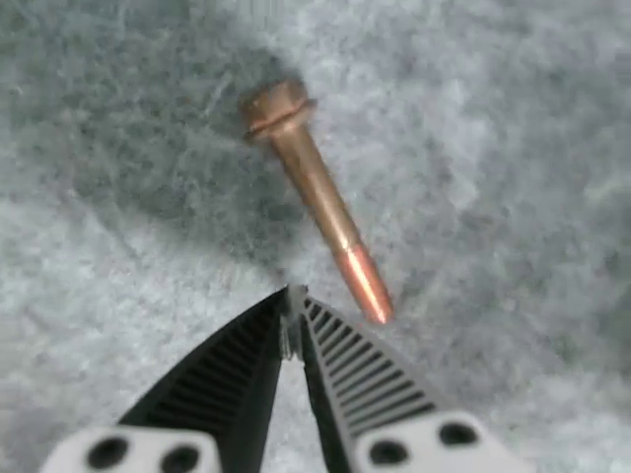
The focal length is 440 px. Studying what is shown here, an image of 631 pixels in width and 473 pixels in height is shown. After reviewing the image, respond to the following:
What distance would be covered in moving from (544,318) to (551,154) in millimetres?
52

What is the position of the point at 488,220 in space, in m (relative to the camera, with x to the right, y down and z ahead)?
(0.051, -0.005, 0.131)

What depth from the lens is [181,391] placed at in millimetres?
88

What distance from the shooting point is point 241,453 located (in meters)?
0.082

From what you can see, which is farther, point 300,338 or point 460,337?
point 460,337

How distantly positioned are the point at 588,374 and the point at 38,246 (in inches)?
6.97

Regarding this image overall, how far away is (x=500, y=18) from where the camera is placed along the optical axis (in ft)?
0.376

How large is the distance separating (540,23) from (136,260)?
0.421 feet

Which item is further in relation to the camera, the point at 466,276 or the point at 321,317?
the point at 466,276

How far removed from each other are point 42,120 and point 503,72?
0.407 ft

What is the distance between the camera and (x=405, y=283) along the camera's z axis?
13.7 centimetres

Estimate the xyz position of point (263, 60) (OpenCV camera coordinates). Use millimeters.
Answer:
(-13, -46, 117)

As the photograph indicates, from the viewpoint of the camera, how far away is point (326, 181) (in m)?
0.119

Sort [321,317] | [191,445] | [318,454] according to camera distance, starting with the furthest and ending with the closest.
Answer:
[318,454] → [321,317] → [191,445]

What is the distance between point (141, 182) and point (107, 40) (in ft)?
0.122

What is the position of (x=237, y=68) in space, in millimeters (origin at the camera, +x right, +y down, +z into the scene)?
(-20, -44, 117)

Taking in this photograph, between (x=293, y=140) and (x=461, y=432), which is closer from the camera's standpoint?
(x=461, y=432)

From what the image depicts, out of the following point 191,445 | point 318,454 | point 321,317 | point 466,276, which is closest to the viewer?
point 191,445

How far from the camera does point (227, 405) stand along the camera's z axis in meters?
0.086

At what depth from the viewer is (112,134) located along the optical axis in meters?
0.122

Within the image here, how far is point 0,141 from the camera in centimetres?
12.2

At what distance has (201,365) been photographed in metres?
0.096

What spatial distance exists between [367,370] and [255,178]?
62mm
